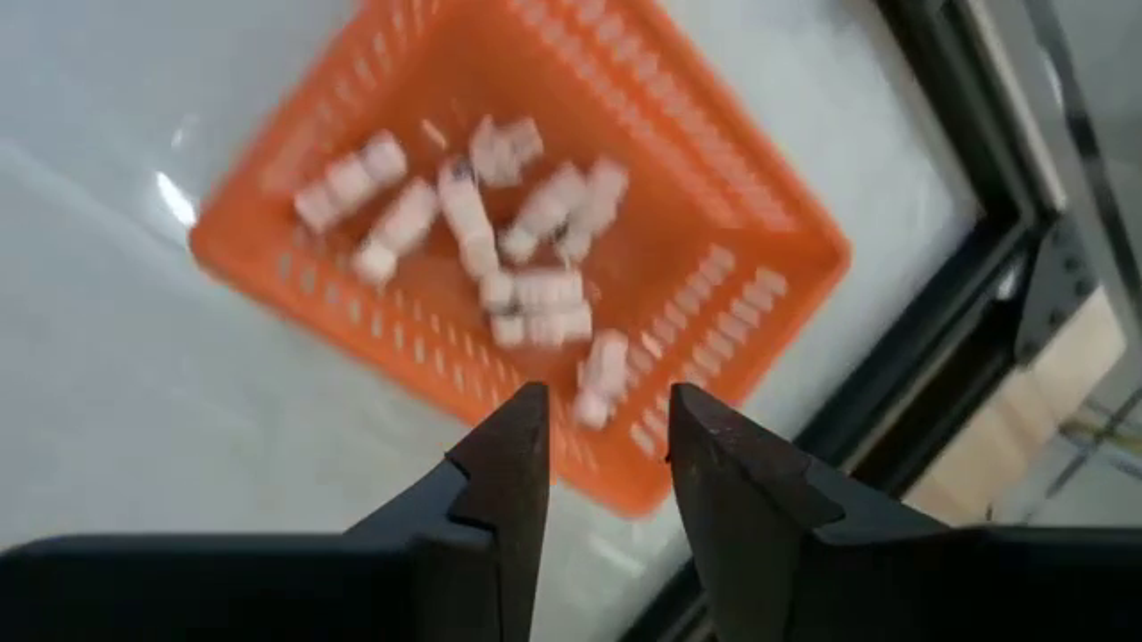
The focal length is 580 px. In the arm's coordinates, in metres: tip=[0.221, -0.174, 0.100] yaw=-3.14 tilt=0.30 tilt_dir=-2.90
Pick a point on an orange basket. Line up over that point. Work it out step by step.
Orange basket: at (534, 232)
Where the gripper would land: (516, 293)
Offset right in the picture ≈ 0.006 m
Offset up in the picture ≈ 0.021 m
Picture right, in the arm's axes = (cos(yaw), sin(yaw)) = (cos(-3.14), sin(-3.14)) = (-1.000, -0.002)
Picture up, in the arm's axes = (-sin(yaw), cos(yaw)) = (0.002, -1.000)
Move = offset right × picture right + offset up × picture up = 0.006 × (-1.000, -0.002) + 0.021 × (0.002, -1.000) = (-0.006, -0.021) m
Target = tip + move = (0.221, -0.174) + (-0.006, -0.021) = (0.215, -0.195) m
Length of the move = √((-0.006)² + (-0.021)²) = 0.022 m
Lined up already (within 0.02 m)? 0.022 ≥ 0.02, so no
